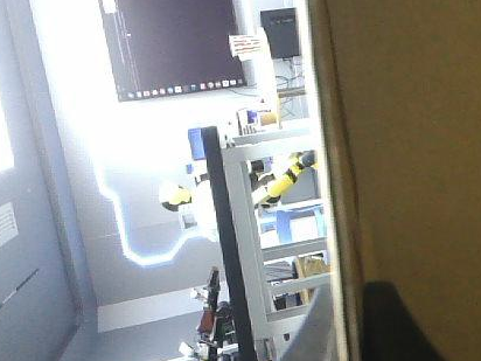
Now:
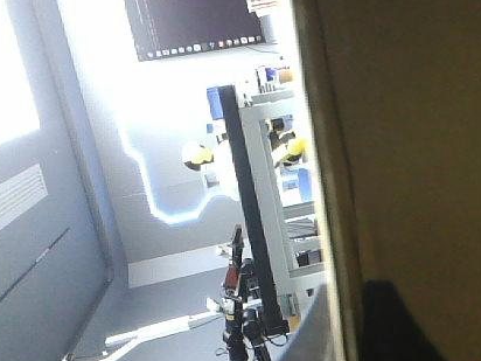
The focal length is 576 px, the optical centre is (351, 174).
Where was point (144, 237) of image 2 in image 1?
[116, 279]
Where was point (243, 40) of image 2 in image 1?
[225, 83]
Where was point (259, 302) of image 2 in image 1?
[235, 346]
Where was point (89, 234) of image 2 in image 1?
[59, 275]
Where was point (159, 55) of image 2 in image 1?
[139, 96]
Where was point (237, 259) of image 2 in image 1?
[213, 303]
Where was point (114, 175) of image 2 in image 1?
[88, 215]
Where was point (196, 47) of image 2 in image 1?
[177, 88]
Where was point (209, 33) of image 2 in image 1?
[191, 75]
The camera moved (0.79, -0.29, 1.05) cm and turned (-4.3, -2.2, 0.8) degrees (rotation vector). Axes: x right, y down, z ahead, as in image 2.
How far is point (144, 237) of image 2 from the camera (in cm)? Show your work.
In image 1: (116, 279)
Lens distortion: small
Corrected for the turn = (116, 279) rotated by (4.3, 2.2, -0.8) degrees = (145, 237)
Parallax in x = 145 - 144 = 1 px, too small to triangulate
Estimated depth ~ 533.5 cm
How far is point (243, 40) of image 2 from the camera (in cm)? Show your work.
In image 1: (225, 83)
Lens distortion: small
Corrected for the turn = (225, 83) rotated by (4.3, 2.2, -0.8) degrees = (245, 41)
Parallax in x = 245 - 243 = 2 px, too small to triangulate
Estimated depth ~ 514.4 cm
